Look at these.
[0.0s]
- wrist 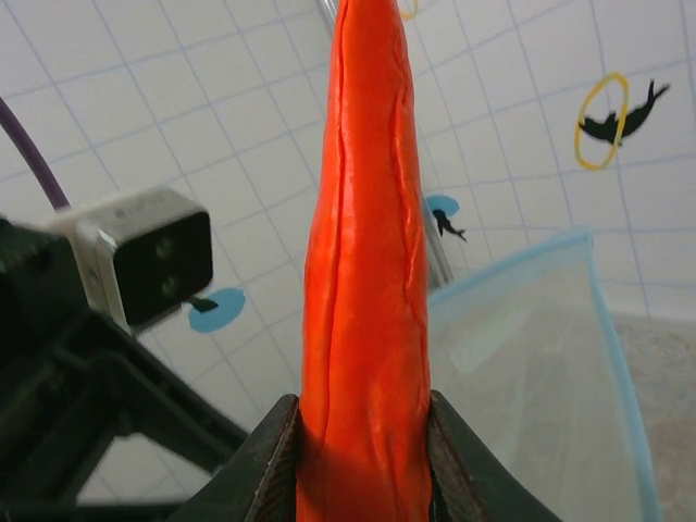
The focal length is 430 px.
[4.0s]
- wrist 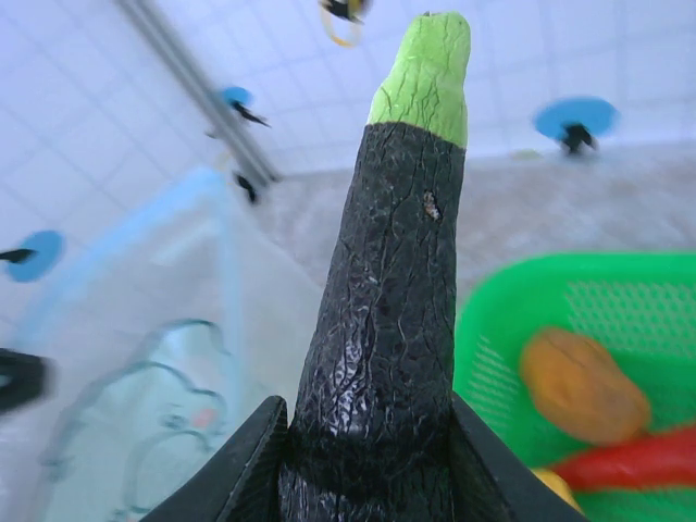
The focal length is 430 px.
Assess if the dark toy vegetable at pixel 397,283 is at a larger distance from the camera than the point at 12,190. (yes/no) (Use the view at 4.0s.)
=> no
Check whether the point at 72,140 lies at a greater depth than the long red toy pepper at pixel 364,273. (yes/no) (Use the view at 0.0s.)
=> yes
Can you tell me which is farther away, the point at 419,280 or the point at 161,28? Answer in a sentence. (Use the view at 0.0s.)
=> The point at 161,28 is deeper.
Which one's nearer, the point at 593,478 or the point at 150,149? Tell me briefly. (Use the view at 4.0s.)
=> The point at 593,478, it seems.
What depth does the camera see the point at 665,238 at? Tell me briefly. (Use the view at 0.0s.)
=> Roughly 0.472 metres.
